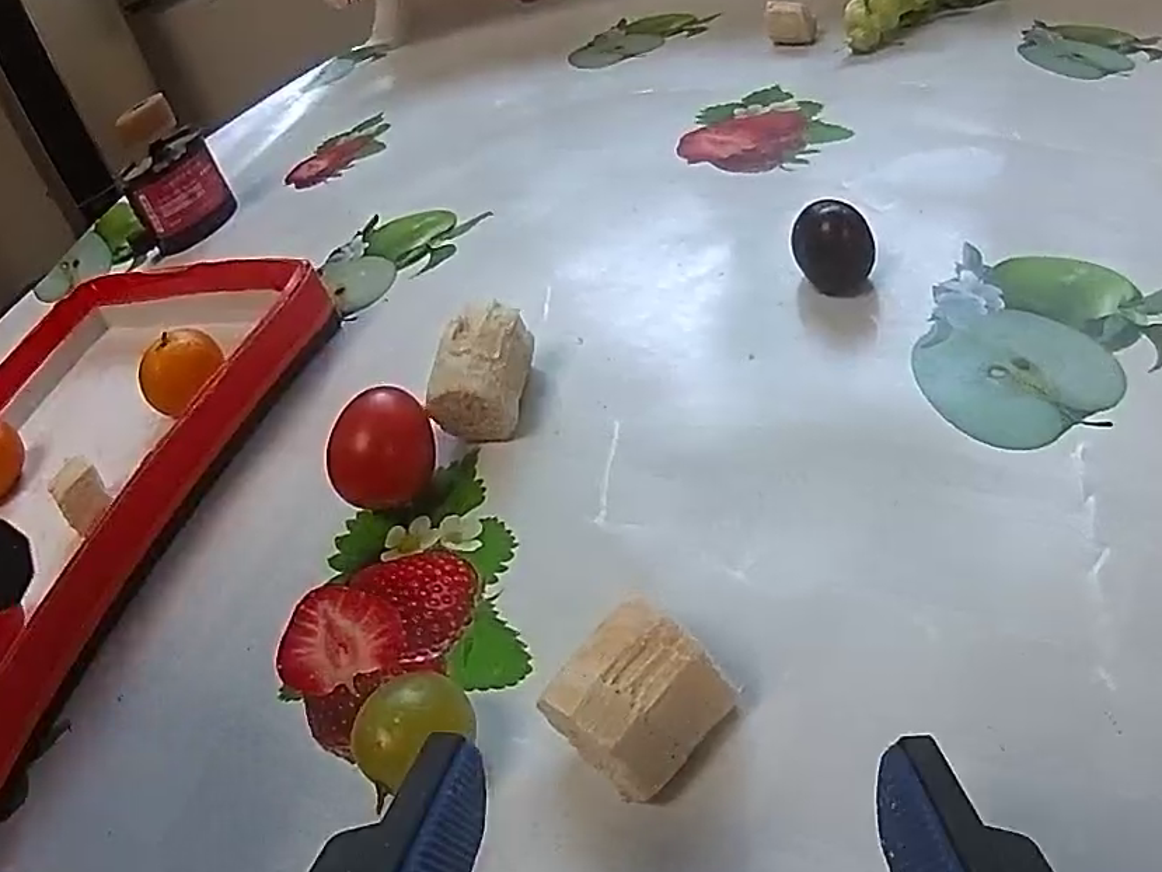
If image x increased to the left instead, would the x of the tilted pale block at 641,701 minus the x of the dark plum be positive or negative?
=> positive
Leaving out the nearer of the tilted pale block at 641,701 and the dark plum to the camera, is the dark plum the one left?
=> yes
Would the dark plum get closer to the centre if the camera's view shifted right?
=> yes
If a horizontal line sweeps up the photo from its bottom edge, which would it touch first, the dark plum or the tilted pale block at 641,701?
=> the tilted pale block
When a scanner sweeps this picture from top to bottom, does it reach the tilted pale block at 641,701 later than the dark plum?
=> yes
